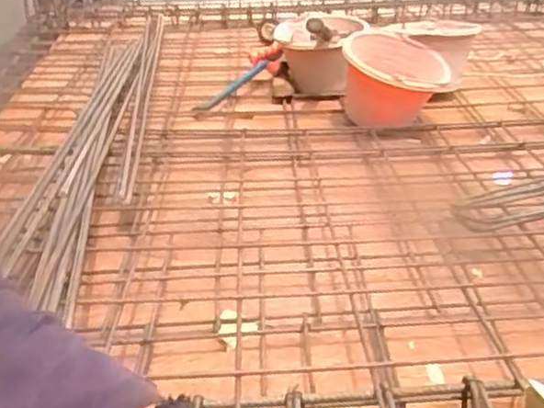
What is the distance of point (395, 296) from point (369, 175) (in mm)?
495

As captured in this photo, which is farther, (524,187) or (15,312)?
(524,187)

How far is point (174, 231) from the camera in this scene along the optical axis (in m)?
1.21

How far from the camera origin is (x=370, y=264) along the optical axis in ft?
3.61

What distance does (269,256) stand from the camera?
1091 mm

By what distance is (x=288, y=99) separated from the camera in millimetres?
1939

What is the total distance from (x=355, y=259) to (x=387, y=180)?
33.8 cm

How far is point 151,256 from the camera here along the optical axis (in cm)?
114.2

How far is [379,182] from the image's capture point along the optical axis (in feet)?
4.56

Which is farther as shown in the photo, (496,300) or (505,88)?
(505,88)

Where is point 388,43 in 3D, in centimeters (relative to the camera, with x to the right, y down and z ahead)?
(29.7, -40.6, 179.1)

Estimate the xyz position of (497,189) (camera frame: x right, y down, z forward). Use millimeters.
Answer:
(438, -28, 1334)

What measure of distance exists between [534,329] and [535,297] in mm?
51

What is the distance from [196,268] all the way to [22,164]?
2.183ft

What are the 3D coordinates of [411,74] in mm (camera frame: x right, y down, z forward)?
(329, -302, 1648)

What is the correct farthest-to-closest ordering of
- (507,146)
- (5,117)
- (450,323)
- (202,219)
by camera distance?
(5,117), (507,146), (202,219), (450,323)

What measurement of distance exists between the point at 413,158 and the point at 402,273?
0.52 meters

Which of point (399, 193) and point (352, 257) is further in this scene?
point (399, 193)

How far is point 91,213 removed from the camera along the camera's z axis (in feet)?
4.08

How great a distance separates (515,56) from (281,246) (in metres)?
1.73

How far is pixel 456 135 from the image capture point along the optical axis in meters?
1.73

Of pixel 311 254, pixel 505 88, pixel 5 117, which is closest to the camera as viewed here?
pixel 311 254

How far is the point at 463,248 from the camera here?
1.11 meters
